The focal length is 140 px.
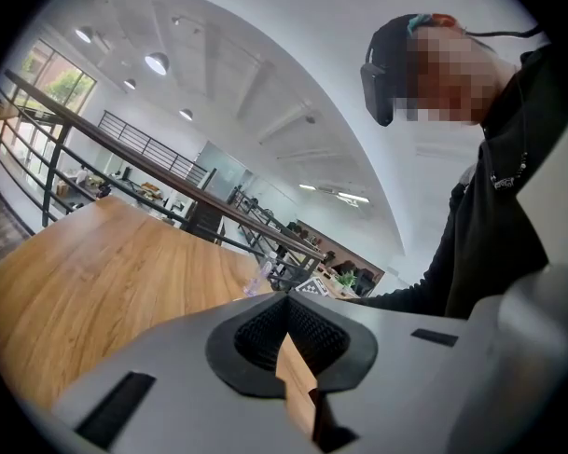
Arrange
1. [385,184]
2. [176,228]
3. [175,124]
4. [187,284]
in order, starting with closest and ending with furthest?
[187,284], [176,228], [385,184], [175,124]

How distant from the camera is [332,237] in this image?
5217mm

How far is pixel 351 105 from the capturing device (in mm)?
922

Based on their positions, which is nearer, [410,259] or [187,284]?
[187,284]

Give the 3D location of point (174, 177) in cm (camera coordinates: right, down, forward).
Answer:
(-65.5, -29.3, 70.3)

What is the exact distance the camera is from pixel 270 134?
14.067 ft

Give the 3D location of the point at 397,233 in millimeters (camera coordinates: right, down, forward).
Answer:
(2193, 137, 2292)

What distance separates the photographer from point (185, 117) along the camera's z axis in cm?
392.8

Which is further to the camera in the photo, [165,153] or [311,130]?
[165,153]

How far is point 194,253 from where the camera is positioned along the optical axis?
617mm

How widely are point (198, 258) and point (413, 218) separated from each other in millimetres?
3834

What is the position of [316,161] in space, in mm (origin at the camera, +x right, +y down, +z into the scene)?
(1091, -2195, 4419)

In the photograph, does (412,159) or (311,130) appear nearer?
(412,159)

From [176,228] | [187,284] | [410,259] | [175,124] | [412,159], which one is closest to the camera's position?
[187,284]

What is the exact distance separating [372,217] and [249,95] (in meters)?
5.415

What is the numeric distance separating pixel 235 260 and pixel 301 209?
20.887 feet

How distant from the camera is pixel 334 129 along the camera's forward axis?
3.623 ft

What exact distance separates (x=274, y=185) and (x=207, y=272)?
655.3cm

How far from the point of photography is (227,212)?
0.901 m

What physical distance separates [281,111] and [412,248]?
519.2cm

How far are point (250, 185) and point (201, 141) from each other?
2930 mm

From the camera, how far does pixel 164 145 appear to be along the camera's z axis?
381.5 cm

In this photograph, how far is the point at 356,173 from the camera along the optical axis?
3.580 metres
